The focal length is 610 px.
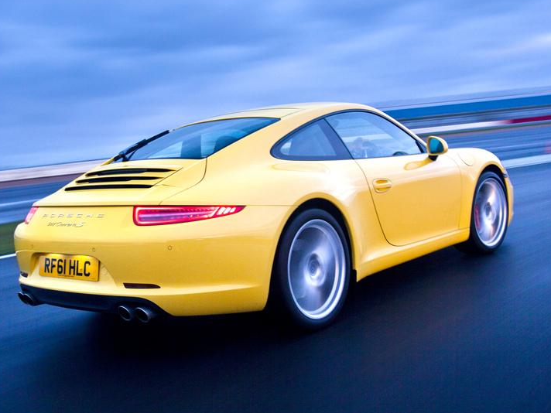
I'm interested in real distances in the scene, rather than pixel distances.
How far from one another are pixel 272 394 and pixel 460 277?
2289mm

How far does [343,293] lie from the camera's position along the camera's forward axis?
3735 mm

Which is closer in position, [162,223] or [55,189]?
[162,223]

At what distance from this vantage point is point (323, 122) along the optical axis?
13.3 feet

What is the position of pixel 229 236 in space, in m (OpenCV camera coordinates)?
(-0.23, 0.15, 3.06)

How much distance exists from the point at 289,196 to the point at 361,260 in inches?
30.2

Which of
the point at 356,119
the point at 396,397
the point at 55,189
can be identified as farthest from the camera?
the point at 55,189

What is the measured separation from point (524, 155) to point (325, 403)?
14.8 meters

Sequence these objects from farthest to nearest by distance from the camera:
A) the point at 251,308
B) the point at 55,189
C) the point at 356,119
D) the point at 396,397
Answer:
1. the point at 55,189
2. the point at 356,119
3. the point at 251,308
4. the point at 396,397

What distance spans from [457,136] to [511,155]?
11672mm

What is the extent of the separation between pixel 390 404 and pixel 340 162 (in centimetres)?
172

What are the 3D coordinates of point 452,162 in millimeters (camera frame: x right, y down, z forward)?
(1402, -353, 4841)

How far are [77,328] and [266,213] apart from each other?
1.63 metres

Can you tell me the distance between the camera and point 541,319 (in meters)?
3.53

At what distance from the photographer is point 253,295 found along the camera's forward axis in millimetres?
3168

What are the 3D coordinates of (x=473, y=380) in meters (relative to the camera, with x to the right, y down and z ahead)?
(0.90, 0.79, 2.78)

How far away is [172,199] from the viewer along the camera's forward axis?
10.1ft

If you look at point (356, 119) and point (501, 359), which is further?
point (356, 119)

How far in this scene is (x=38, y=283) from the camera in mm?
3337

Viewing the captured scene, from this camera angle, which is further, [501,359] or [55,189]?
[55,189]

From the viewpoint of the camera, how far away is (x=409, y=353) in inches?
124

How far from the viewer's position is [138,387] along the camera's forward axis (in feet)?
9.65

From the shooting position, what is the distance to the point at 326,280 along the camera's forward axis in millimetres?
3698
